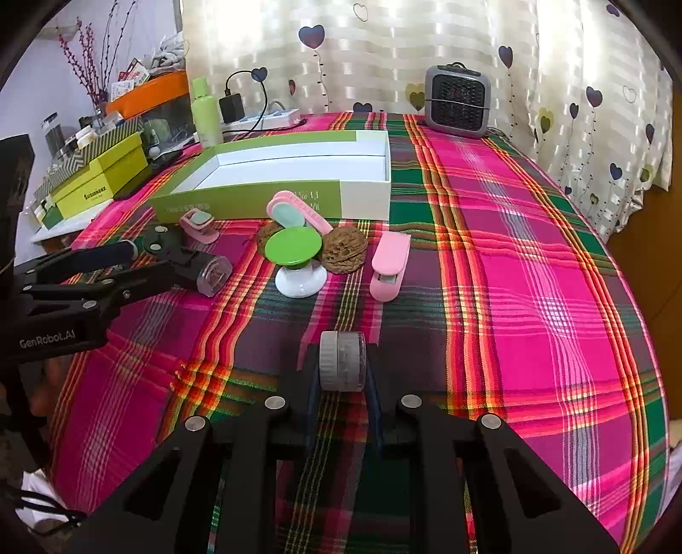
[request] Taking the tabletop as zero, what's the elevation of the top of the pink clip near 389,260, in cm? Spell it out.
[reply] two centimetres
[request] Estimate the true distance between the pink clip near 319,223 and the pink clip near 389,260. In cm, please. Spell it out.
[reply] six centimetres
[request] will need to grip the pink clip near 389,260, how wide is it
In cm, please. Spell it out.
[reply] two centimetres
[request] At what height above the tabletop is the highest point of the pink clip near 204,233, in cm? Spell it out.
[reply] two centimetres
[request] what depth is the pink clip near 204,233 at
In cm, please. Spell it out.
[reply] twenty centimetres
